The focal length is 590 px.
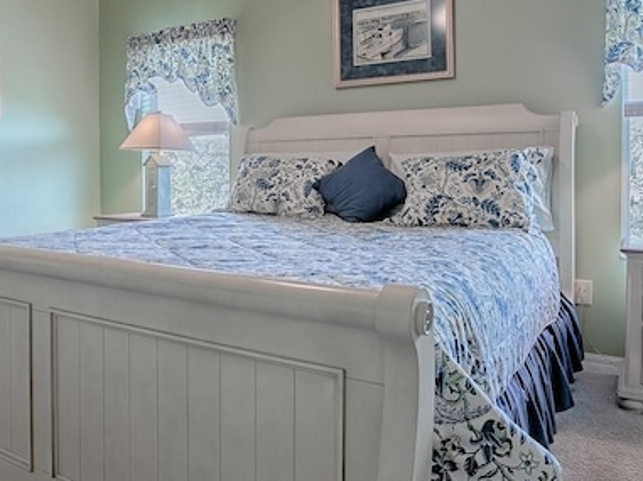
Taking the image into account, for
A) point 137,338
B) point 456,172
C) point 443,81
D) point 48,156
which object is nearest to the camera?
point 137,338

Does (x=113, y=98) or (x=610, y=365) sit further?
(x=113, y=98)

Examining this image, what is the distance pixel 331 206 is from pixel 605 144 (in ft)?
4.53

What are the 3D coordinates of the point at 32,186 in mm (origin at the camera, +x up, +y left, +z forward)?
(392, 2082, 4179)

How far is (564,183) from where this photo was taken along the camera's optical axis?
9.51ft

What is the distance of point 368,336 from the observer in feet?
3.41

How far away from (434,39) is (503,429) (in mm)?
2680

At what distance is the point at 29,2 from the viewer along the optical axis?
13.2 ft

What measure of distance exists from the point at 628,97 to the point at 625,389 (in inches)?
54.4

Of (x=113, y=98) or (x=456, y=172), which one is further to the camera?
(x=113, y=98)

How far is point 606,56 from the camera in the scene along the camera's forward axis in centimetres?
284

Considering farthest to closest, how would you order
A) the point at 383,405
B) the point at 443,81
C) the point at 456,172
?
the point at 443,81 > the point at 456,172 > the point at 383,405

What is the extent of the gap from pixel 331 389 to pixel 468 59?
2608mm

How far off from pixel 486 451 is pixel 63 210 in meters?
4.06

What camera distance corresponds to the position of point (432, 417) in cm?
105

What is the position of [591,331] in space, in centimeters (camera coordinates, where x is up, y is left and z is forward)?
(-45, -136, 308)

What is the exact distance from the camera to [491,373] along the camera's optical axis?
1.45 meters

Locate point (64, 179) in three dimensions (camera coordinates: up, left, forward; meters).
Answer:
(0.46, 1.95, 4.40)

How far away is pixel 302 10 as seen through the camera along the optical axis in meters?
3.68

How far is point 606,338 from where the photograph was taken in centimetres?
305

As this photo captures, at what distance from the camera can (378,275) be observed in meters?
1.46

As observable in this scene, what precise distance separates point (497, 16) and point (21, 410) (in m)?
2.85

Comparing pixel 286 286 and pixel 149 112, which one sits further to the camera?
pixel 149 112
